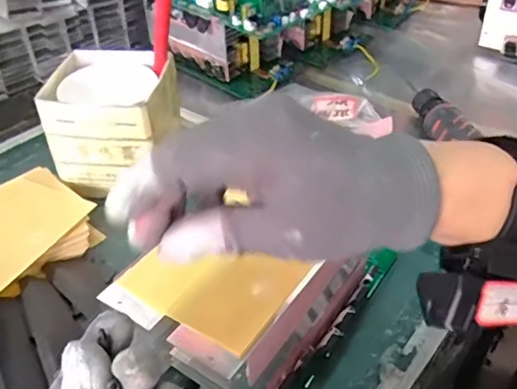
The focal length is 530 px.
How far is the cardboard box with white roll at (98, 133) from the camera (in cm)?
53.4
